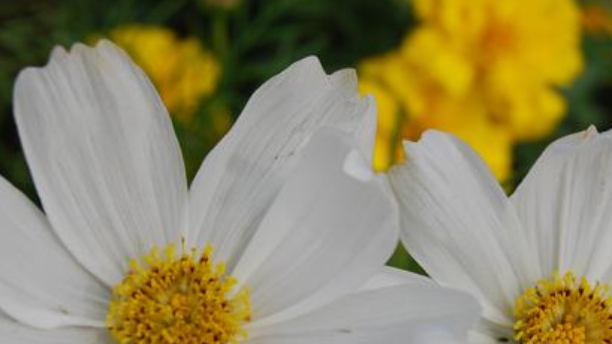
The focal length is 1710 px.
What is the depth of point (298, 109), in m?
0.213
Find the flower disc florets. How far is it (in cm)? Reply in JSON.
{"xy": [177, 313], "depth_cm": 21.0}
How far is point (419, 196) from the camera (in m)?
0.214
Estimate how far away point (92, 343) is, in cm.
21.6
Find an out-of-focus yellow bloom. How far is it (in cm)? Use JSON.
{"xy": [505, 35], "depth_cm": 35.4}
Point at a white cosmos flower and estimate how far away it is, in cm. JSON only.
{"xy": [177, 298], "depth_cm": 21.2}
